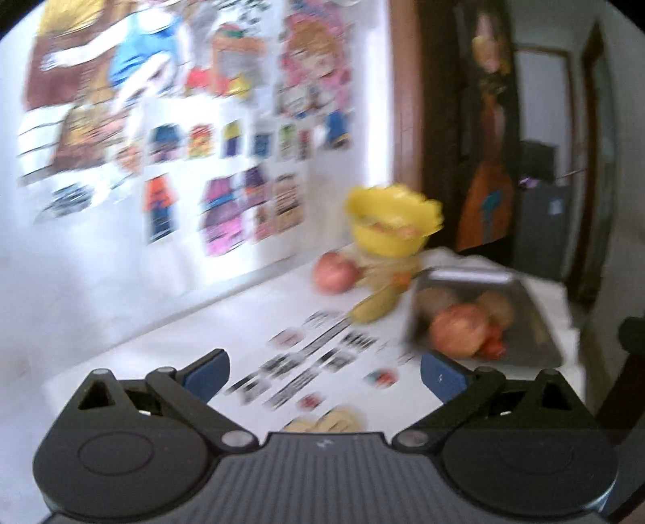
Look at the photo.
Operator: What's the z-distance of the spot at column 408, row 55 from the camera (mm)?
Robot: 567 mm or so.
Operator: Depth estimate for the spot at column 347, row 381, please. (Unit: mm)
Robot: About 290 mm from the camera.
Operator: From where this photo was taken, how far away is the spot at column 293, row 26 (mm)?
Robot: The camera is 403 mm from the spot at column 293, row 26.
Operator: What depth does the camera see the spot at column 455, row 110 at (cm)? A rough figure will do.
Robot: Close to 78 cm.
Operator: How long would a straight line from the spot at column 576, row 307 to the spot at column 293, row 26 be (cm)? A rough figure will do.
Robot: My estimate is 248 cm.
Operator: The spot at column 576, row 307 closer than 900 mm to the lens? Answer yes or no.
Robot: No.
